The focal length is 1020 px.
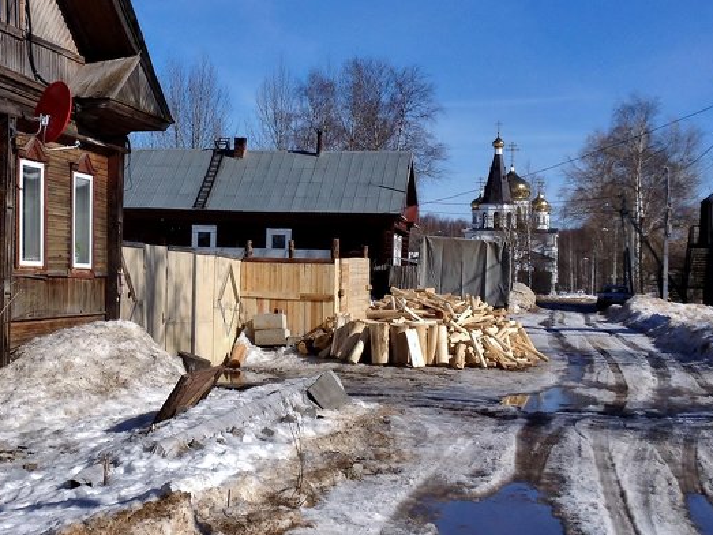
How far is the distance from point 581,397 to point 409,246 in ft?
94.1

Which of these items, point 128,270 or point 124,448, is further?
point 128,270

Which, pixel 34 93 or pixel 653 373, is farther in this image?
pixel 653 373

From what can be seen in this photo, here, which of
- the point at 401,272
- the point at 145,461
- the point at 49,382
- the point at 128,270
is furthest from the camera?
the point at 401,272

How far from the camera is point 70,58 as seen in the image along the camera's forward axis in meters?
14.2

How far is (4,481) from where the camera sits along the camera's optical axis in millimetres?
7690

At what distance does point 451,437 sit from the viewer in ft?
39.6

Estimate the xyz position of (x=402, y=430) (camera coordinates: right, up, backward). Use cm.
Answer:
(52, -191, -1238)

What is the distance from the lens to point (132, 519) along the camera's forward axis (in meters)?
6.30

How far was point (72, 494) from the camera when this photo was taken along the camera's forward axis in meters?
7.14

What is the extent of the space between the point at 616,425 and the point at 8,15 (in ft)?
30.2

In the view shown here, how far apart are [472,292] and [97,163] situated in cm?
2900

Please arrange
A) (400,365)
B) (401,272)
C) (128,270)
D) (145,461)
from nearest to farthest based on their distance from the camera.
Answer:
(145,461), (128,270), (400,365), (401,272)

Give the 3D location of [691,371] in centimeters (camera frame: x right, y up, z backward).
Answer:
(648, -201, -2127)

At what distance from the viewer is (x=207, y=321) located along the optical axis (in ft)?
63.8

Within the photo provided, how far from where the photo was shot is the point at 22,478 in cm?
778

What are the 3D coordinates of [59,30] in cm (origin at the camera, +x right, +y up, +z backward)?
(-420, 335, -1398)

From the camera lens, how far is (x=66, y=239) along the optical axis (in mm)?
14400

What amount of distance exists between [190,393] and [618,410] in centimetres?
694

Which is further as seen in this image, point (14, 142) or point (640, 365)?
point (640, 365)

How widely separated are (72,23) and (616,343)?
19956mm

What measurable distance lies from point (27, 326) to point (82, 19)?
463 centimetres

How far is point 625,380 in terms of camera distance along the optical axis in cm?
1931
